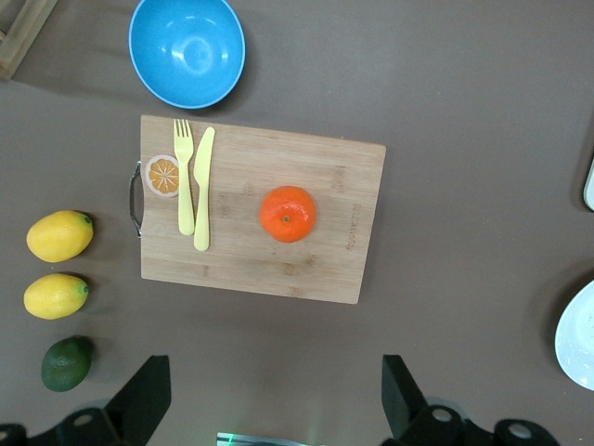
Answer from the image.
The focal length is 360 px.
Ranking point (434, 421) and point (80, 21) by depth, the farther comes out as point (80, 21).
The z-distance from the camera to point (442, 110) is 48cm.
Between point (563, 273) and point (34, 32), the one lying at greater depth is point (563, 273).
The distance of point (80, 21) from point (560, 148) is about 66cm.
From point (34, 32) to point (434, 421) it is 60cm.
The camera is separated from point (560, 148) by 49cm.
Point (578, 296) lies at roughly 53cm from the camera.
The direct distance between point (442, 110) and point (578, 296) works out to 35cm.
